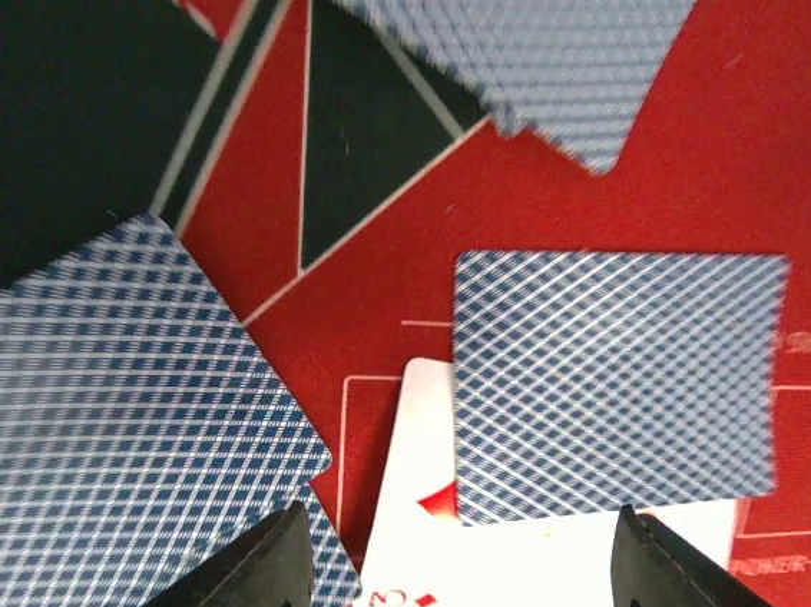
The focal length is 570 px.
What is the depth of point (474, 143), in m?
0.115
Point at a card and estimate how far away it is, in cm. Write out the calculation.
Position in the image: (612, 371)
Opposite edges: (617, 508), (621, 253)
Size in pixels = sqrt((621 - 617)^2 + (508 - 253)^2) = 255 px
Real size ≈ 6.2 cm
Distance from the camera = focal length * real size / size in pixels = 570 * 6.2 / 255 = 13.9 cm
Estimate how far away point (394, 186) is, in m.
0.114
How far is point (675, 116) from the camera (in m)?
0.124
